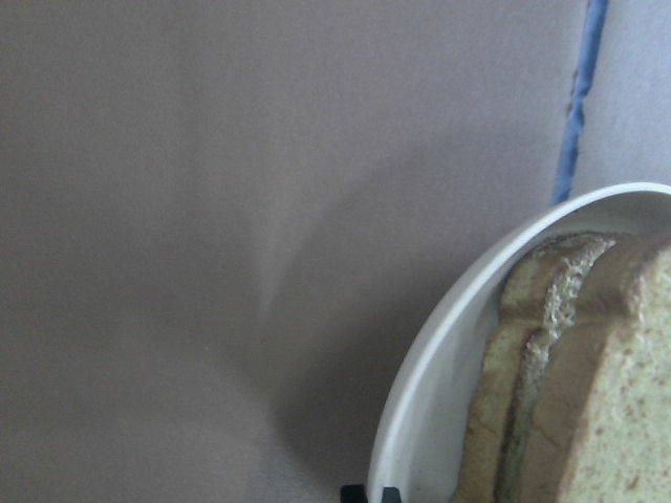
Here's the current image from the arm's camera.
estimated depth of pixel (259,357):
8.0 in
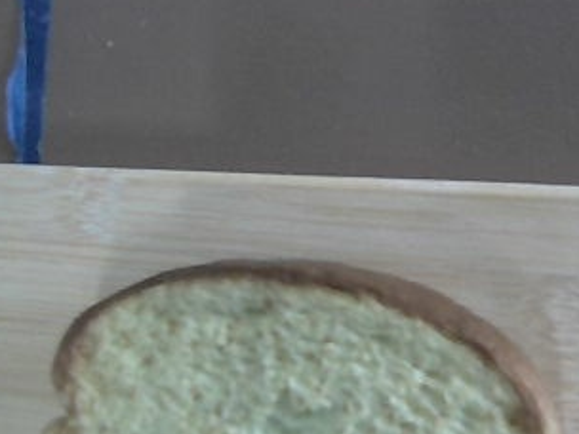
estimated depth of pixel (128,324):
7.3 in
